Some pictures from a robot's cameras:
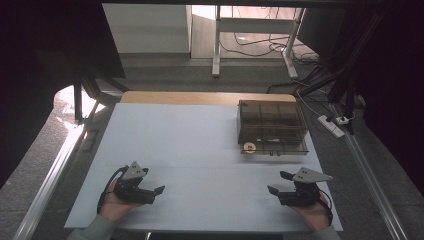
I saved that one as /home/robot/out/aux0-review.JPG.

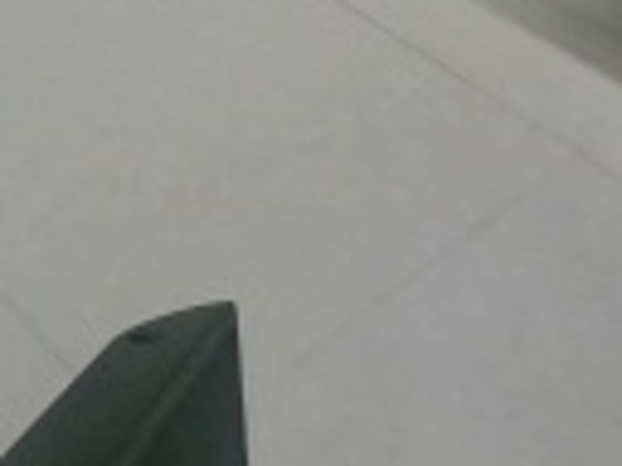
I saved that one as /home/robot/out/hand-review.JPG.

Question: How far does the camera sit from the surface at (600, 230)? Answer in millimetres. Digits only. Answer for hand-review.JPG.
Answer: 178

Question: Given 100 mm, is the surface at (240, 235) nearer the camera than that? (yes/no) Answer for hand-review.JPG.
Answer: No.

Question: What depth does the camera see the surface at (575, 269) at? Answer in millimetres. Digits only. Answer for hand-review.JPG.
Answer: 173

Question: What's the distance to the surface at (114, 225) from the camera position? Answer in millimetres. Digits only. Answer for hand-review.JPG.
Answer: 196

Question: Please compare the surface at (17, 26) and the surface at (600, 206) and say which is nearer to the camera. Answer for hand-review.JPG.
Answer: surface at (600, 206)

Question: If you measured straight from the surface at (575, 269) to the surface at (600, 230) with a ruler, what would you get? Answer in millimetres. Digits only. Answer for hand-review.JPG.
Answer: 10

